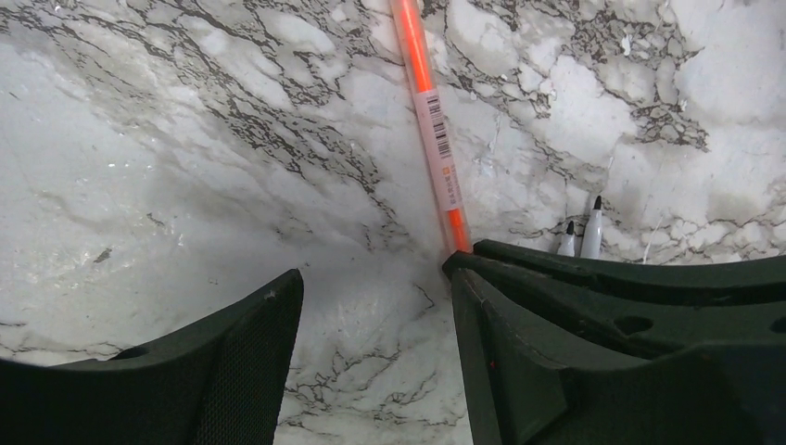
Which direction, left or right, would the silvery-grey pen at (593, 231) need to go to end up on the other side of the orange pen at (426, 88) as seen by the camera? left
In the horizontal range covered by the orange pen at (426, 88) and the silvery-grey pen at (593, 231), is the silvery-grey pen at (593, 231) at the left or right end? right
